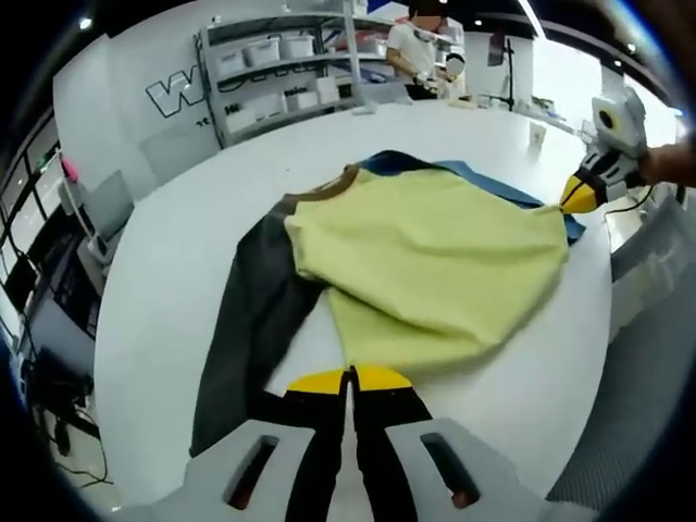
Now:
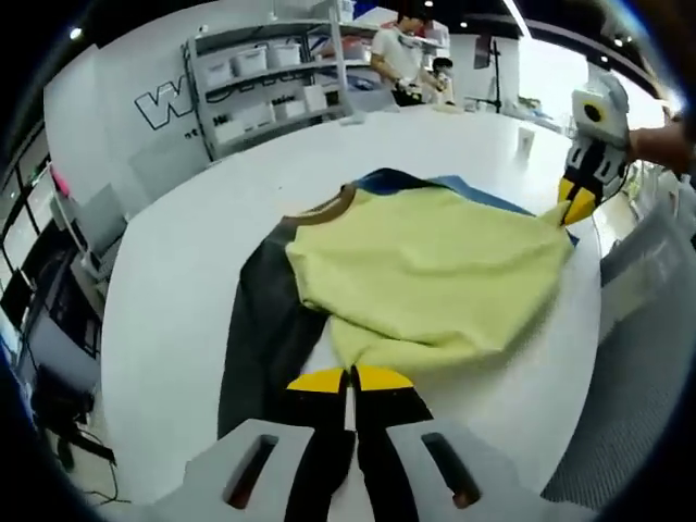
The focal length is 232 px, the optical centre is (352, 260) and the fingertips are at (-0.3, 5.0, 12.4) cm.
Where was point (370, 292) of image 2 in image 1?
[369, 266]
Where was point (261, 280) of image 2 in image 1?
[258, 251]
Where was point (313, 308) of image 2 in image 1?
[309, 277]
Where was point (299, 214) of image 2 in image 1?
[301, 193]
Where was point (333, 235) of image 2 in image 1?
[333, 211]
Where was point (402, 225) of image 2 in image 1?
[405, 204]
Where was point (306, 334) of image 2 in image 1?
[299, 306]
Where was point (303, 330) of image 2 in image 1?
[297, 301]
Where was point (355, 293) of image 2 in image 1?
[353, 265]
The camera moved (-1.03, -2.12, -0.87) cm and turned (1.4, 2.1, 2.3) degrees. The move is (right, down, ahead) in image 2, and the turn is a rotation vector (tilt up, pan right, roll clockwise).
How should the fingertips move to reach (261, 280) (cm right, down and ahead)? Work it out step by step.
Same point in image 1: (258, 251)
Lens distortion: too large to triangulate
Depth ≈ 24.8 cm
Right of the camera ≈ -10.3 cm
Down from the camera ≈ 2.2 cm
Offset = (right, down, depth) - fingertips = (-10.3, 2.2, 24.8) - (-0.3, 5.0, 12.4) = (-10.0, -2.8, 12.4) cm
Would the fingertips close on that exact spot? no
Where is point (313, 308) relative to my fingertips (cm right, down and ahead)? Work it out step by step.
Same point in image 1: (309, 277)
Lens distortion: small
With the camera's turn undone = (309, 277) rotated by (-1.4, -2.1, -2.3) degrees = (301, 285)
Shift in y = 285 - 308 = -23 px
Pixels from centre = 285 - 260 = 25 px
Depth = (focal length · move down - pixels from centre · move ahead) / shift = (232 · (-2.12) - 25 · (-0.87)) / (-23) = (-491.84 - (-21.75)) / (-23) = -470.09 / (-23) = 20.4 cm
Right of the camera = (x - centre x) · depth / focal length = (313 - 352) · 20.4 / 232 = -3.4 cm
Down from the camera = (y - centre y) · depth / focal length = (308 - 260) · 20.4 / 232 = 4.2 cm
Offset = (right, down, depth) - fingertips = (-3.4, 4.2, 20.4) - (-0.3, 5.0, 12.4) = (-3.1, -0.8, 8.0) cm
Would the fingertips close on that exact spot? no
